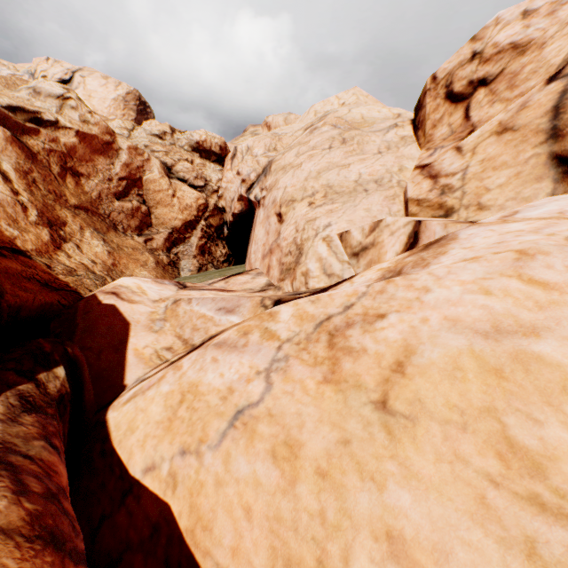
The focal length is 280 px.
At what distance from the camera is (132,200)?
1659 cm

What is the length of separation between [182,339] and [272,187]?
8858 mm

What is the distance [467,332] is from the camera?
3389 millimetres

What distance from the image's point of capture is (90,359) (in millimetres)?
7004

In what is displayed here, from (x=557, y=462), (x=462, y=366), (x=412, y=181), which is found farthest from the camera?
(x=412, y=181)

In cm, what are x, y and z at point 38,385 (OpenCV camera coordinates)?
(-343, 142, 397)

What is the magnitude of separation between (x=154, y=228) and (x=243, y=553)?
1793 cm

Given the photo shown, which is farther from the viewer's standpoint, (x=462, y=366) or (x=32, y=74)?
(x=32, y=74)

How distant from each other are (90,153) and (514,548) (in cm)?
1890

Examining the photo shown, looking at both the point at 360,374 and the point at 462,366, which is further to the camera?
the point at 360,374

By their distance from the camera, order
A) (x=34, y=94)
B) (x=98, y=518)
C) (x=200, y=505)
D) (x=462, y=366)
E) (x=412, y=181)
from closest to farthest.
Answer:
(x=462, y=366), (x=200, y=505), (x=98, y=518), (x=412, y=181), (x=34, y=94)

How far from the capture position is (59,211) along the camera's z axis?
12.2 m

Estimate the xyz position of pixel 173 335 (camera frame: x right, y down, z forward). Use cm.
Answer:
(-328, 151, 842)

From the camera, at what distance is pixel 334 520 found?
9.29 feet

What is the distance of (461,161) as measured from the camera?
26.1 feet

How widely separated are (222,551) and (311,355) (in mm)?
2529

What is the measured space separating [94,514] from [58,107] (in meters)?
17.1

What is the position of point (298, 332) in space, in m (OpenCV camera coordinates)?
(0.26, 0.87, 5.09)

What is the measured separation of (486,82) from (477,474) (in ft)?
40.2

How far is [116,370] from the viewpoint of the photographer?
690cm

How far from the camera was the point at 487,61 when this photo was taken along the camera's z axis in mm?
9766

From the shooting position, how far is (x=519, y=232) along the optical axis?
4406mm

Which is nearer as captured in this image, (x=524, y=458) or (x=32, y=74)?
(x=524, y=458)
